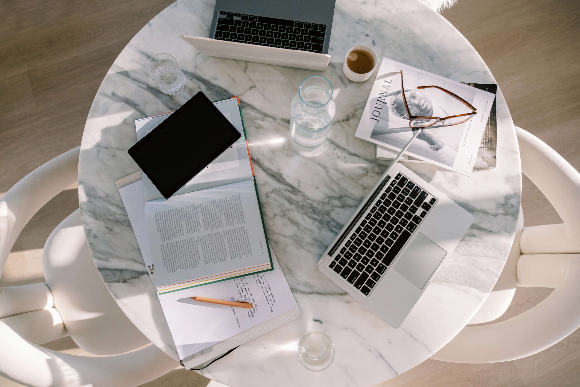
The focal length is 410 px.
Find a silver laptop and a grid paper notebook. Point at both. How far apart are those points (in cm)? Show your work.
Silver laptop: at (395, 244), depth ≈ 91.4 cm
Grid paper notebook: at (211, 291), depth ≈ 90.4 cm
Offset across the image ≈ 42.5 cm
Depth offset = 91.4 − 90.4 = 1.0 cm
Straight-line distance = √(offset across the image² + depth offset²) = √(42.5² + 1.0²) = 42.5 cm
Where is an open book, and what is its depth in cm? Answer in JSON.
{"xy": [206, 217], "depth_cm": 92.4}
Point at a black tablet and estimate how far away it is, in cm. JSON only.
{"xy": [183, 144], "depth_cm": 95.6}
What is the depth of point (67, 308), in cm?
110.7
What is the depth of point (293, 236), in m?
0.937
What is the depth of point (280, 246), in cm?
93.2
